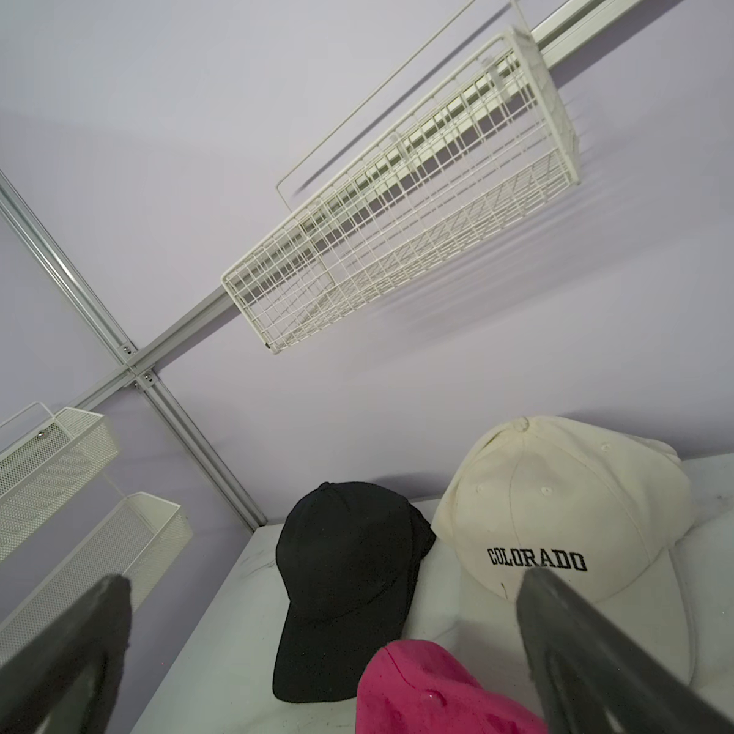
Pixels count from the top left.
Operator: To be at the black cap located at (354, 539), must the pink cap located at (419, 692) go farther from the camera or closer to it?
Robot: farther
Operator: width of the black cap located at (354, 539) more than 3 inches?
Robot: yes
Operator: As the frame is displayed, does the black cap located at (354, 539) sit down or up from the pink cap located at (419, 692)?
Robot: up
